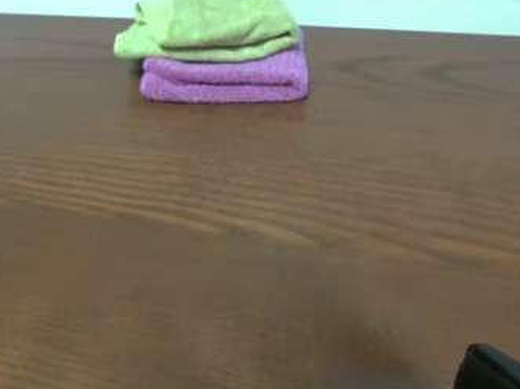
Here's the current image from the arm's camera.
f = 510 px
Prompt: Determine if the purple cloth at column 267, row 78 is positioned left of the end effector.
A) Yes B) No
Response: B

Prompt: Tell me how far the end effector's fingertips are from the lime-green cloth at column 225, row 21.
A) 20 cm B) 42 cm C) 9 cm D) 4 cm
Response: B

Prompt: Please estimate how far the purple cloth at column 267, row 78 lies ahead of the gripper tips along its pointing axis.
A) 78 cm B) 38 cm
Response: B

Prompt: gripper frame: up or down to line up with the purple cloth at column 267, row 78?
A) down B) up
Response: A

